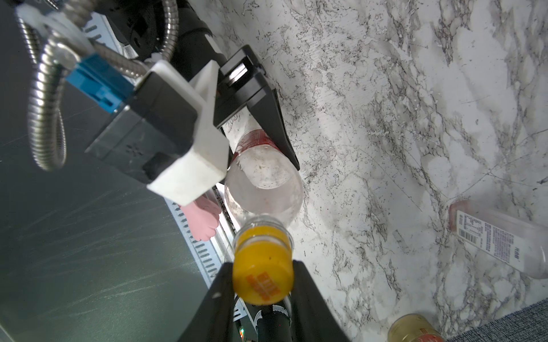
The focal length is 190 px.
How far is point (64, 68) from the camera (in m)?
0.07
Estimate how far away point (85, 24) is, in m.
0.07
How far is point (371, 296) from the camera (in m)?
0.40
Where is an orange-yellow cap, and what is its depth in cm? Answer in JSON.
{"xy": [263, 262], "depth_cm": 7.9}
